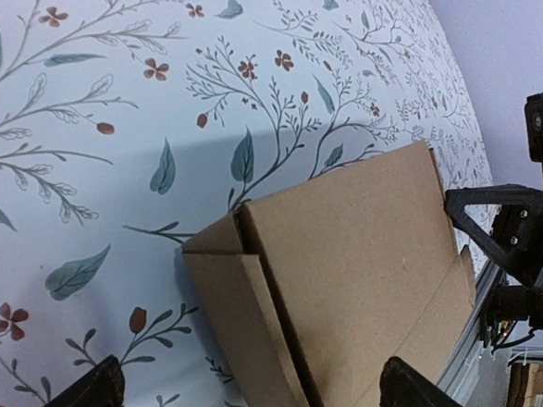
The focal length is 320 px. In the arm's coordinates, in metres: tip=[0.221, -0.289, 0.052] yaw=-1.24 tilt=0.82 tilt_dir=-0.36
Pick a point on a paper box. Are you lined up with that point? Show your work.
Paper box: at (347, 268)
Going straight down, the gripper lands at: (188, 347)
Gap right in the picture: about 0.041 m
Gap up in the picture: about 0.037 m
Picture right, in the arm's axes = (cos(yaw), sin(yaw)) = (cos(-1.24), sin(-1.24)) = (0.325, -0.946)
Picture up, in the arm's axes = (-sin(yaw), cos(yaw)) = (0.946, 0.325)
Move = gap right * picture right + gap up * picture up = 0.041 * (0.325, -0.946) + 0.037 * (0.946, 0.325) = (0.048, -0.027) m
Target = tip + move = (0.221, -0.289) + (0.048, -0.027) = (0.269, -0.316) m
Length of the move = sqrt(0.048^2 + (-0.027)^2) = 0.055 m
Lined up (within 0.02 m)? 0.055 >= 0.02, so no
